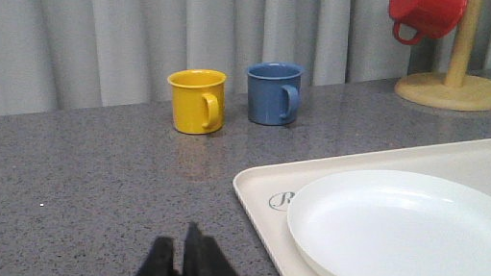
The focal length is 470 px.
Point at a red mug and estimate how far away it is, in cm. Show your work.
Position in the image: (429, 4)
Edges: (391, 0), (457, 22)
Span in pixels = √((457 − 391)² + (22 − 0)²) = 70 px
Actual span ≈ 9.3 cm
Depth = focal length × actual span / span in pixels = 470 × 9.3 / 70 = 62.4 cm
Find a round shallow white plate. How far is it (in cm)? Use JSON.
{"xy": [401, 239], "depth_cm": 38.7}
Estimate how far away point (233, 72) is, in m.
0.756
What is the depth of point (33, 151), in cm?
58.8
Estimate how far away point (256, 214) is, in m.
0.432
